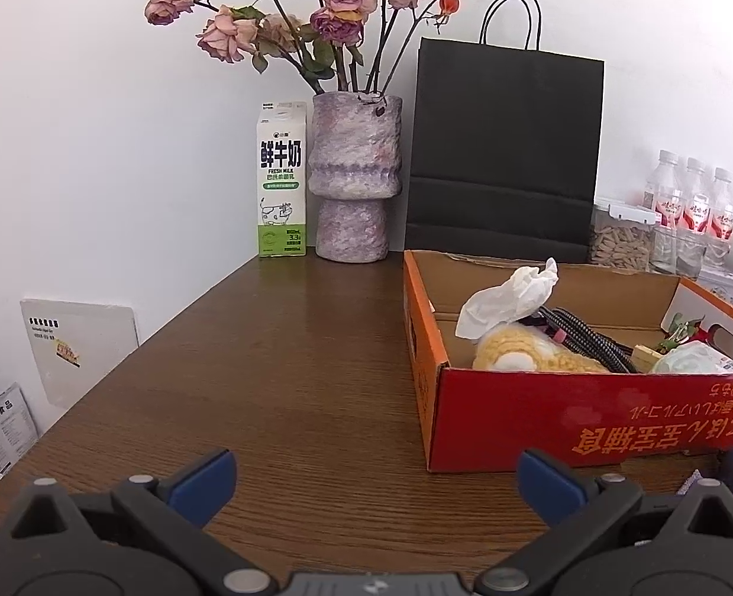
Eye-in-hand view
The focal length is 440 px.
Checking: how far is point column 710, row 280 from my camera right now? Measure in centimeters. 51.2
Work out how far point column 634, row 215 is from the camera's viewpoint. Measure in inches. 20.8
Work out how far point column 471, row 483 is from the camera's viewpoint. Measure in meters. 0.229
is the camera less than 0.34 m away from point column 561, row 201 No.
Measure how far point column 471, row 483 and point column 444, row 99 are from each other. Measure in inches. 19.0
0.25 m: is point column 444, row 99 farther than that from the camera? Yes.
